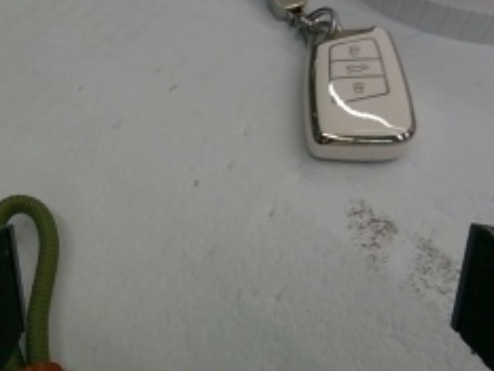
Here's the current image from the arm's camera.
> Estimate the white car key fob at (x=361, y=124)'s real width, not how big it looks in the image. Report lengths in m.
That'd be about 0.040 metres.
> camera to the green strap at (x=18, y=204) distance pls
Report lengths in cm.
Somewhere near 17.4 centimetres.
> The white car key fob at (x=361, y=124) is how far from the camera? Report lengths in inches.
6.9 inches from the camera.
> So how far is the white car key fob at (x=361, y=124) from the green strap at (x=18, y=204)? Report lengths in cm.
The distance is about 13.4 centimetres.
